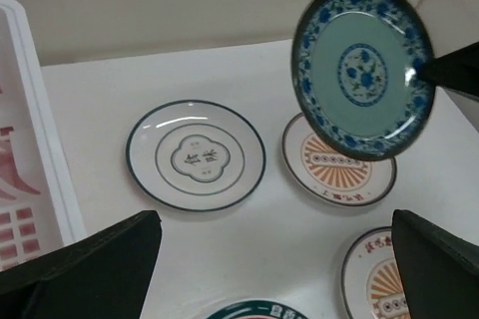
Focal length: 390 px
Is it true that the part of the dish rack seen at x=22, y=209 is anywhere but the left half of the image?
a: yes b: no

b

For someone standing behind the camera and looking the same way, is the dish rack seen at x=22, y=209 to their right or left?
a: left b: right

a

